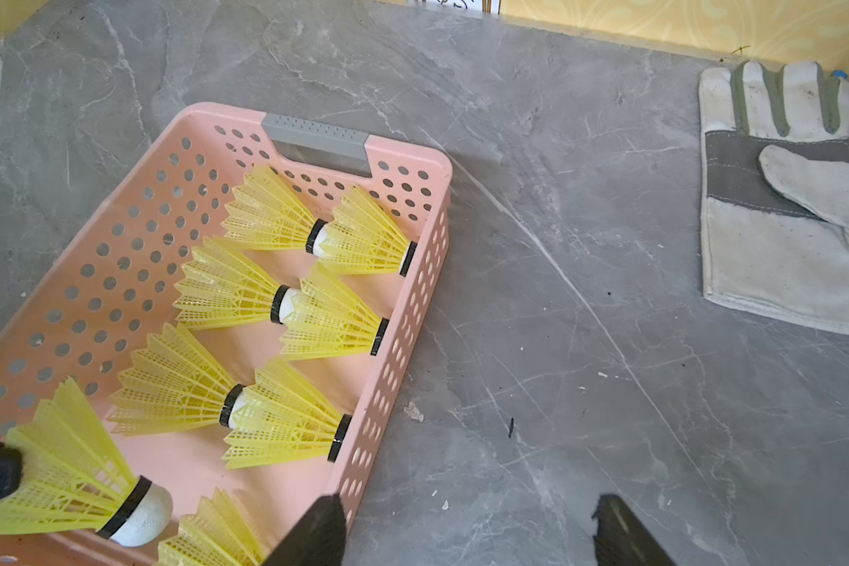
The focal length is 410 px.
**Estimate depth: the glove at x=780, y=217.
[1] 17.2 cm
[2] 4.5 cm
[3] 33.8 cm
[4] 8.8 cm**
3

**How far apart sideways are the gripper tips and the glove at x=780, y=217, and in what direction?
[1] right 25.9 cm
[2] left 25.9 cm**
1

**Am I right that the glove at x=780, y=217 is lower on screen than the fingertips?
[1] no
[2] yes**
1

